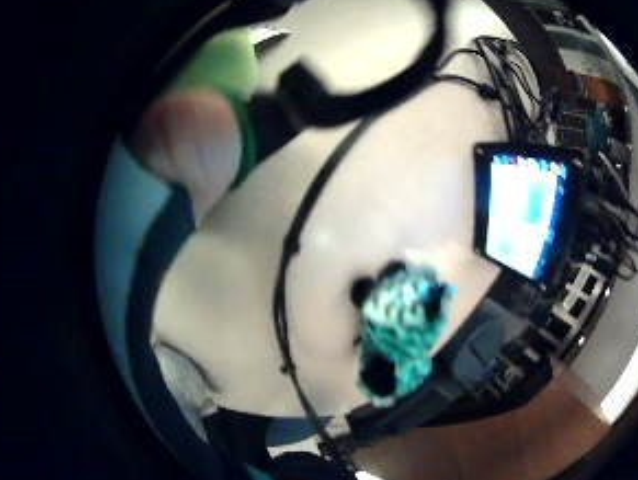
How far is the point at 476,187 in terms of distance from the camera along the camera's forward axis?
0.107 metres

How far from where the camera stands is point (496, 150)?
73 millimetres

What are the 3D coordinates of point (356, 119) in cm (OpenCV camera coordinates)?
(1.6, -6.6, 8.3)

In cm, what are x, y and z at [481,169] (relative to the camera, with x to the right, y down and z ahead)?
(12.6, -6.0, 9.5)

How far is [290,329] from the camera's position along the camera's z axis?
131 millimetres

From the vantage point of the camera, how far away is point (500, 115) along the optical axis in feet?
0.275

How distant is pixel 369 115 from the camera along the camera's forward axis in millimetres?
83

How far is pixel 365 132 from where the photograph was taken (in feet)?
0.288

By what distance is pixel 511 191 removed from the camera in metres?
0.071

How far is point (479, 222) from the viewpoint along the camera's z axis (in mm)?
115

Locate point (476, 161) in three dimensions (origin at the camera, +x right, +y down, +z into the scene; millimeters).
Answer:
(124, -68, 97)

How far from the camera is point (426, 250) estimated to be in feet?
0.420
